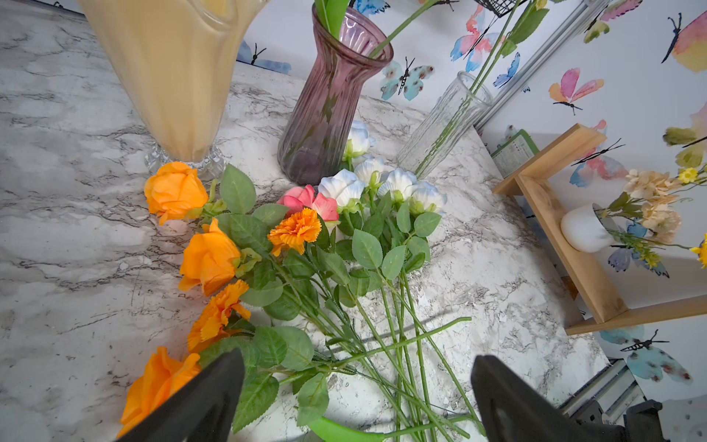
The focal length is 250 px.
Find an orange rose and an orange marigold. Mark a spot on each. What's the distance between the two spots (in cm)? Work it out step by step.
Orange rose: pixel (175, 192), depth ≈ 28.0 cm
Orange marigold: pixel (298, 231), depth ≈ 28.1 cm
Gap in the image plane ≈ 14.5 cm
Depth gap = 28.1 − 28.0 = 0.1 cm
Straight-line distance = √(gap in the image plane² + depth gap²) = √(14.5² + 0.1²) = 14.5 cm
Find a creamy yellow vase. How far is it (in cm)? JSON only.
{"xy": [170, 43], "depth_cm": 18.2}
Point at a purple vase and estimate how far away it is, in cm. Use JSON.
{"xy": [313, 141], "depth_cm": 34.9}
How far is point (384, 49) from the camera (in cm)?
29.7
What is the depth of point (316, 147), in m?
0.354
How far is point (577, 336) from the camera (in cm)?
54.5
